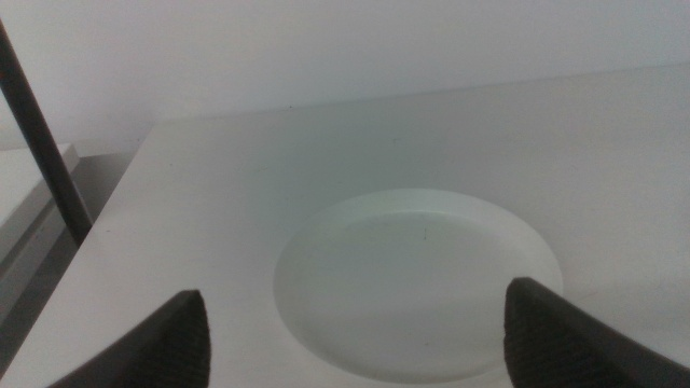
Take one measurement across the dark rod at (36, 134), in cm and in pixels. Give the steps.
Real span: about 1.9 cm
Edges: (25, 139), (48, 129)
Apparent span = sqrt((48 - 25)^2 + (139 - 129)^2) = 25 px
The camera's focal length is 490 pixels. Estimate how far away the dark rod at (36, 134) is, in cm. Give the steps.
Depth = focal length * real span / apparent span = 490 * 1.9 / 25 = 37.2 cm
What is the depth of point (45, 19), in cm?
55.6
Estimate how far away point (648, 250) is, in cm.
35.1
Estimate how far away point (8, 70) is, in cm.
35.5
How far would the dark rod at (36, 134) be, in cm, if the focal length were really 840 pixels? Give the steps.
Depth = focal length * real span / apparent span = 840 * 1.9 / 25 = 63.8 cm
